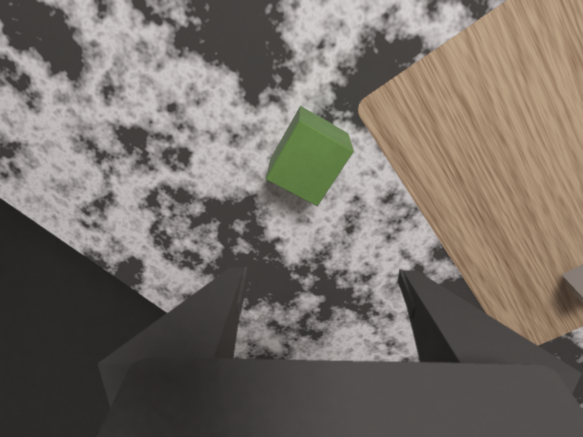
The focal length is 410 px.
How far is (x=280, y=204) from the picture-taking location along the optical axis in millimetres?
340

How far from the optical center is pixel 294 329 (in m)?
0.401

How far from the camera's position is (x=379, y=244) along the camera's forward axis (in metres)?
0.354

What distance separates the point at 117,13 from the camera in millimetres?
278

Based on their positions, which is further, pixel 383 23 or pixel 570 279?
pixel 570 279

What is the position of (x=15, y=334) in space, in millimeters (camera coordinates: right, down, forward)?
(-332, 140, 498)

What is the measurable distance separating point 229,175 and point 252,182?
2.0 centimetres

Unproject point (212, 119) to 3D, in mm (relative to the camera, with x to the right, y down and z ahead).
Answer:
(-59, -74, 309)

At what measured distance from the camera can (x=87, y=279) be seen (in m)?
0.626

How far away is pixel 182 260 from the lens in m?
0.369

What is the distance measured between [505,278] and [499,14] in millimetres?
216

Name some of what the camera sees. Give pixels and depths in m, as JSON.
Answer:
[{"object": "block", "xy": [309, 157], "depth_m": 0.274}]

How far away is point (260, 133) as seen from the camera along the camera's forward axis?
12.31 inches

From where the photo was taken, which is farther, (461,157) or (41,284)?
(41,284)

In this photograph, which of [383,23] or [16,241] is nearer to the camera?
[383,23]

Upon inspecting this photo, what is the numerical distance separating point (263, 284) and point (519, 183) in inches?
9.01

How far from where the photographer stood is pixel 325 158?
274 mm
